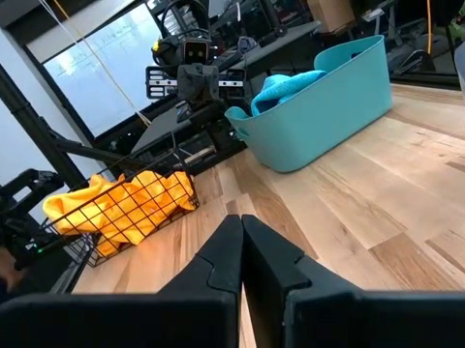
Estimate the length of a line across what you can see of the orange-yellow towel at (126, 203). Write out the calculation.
Real size ≈ 25.9 cm
Opposite edges: (66, 233), (186, 175)
Apparent size = √((186 − 66)² + (233 − 175)²) = 133 px
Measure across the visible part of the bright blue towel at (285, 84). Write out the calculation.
Real size ≈ 11.0 cm
Opposite edges: (251, 101), (314, 70)
Apparent size = √((314 − 251)² + (101 − 70)²) = 70 px
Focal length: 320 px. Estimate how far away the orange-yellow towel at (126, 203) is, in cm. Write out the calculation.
Distance from the camera = focal length × real size ÷ apparent size = 320 × 25.9 ÷ 133 = 62.3 cm
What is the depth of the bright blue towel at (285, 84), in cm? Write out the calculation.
Distance from the camera = focal length × real size ÷ apparent size = 320 × 11.0 ÷ 70 = 50.3 cm
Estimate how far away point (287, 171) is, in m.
0.54
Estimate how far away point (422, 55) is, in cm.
61.9
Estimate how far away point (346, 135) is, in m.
0.53
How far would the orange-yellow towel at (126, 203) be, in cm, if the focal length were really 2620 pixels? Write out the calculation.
Distance from the camera = focal length × real size ÷ apparent size = 2620 × 25.9 ÷ 133 = 510.2 cm
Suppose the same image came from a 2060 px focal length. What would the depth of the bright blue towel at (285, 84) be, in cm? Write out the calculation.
Distance from the camera = focal length × real size ÷ apparent size = 2060 × 11.0 ÷ 70 = 323.7 cm
